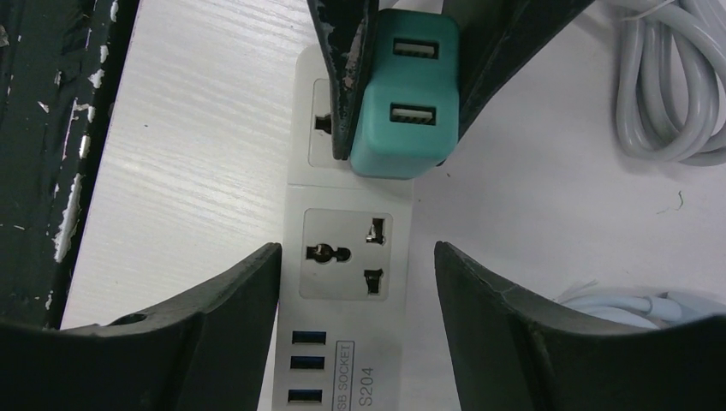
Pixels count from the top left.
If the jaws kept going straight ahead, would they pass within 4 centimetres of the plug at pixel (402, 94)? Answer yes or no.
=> no
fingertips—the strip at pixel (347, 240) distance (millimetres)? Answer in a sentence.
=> From the fingertips, the distance to the strip at pixel (347, 240) comes to 12 millimetres.
